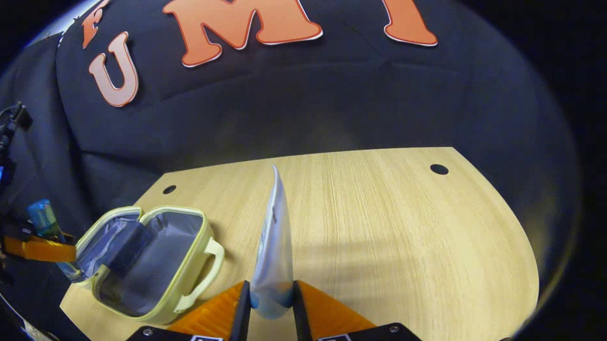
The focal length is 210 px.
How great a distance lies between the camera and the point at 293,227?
15.12 inches

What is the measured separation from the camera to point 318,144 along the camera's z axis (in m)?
0.60

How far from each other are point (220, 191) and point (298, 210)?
24.6 centimetres

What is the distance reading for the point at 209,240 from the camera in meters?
0.33

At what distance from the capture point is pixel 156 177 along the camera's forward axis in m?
0.64

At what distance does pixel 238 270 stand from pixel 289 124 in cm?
42.7

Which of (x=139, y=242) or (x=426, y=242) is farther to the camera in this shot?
(x=139, y=242)

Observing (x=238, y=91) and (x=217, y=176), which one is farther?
(x=217, y=176)

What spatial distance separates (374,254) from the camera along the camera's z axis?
30.4 centimetres

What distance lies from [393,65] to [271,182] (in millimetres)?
478

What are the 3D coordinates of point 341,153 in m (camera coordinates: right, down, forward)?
(0.114, -0.060, 0.607)

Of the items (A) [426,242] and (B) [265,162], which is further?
(B) [265,162]

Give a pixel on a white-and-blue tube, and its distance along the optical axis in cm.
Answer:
(273,242), 11.3 cm

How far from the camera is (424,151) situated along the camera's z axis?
0.56 meters

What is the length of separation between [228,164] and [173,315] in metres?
0.54

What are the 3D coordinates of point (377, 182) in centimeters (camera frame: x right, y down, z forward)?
(17.6, 2.8, 46.7)

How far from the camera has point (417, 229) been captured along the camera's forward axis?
331 millimetres

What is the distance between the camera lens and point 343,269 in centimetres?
28.9

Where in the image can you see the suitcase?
[151, 261]
